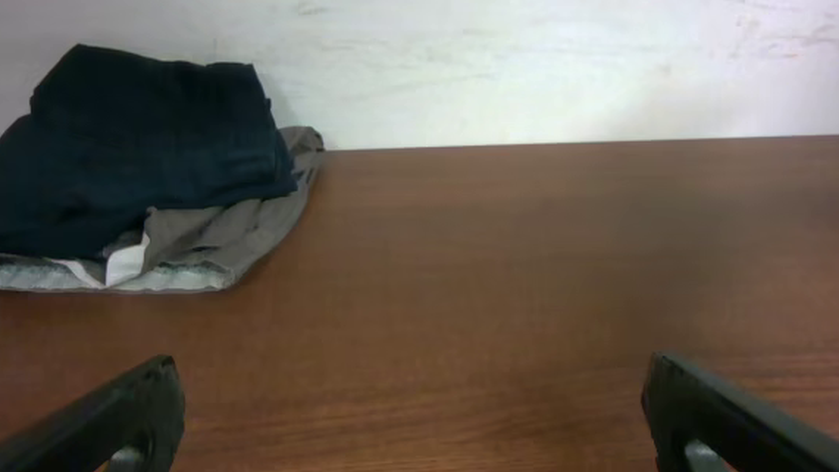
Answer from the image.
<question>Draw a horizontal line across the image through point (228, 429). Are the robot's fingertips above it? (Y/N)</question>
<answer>Y</answer>
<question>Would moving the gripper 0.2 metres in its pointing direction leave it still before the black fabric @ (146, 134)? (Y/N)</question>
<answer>Y</answer>
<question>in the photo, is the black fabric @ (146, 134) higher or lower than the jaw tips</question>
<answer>higher</answer>
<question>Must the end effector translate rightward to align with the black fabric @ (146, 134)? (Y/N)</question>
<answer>N</answer>
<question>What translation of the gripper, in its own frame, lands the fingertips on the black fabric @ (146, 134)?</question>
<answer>0.258 metres left, then 0.061 metres down, then 0.364 metres forward</answer>
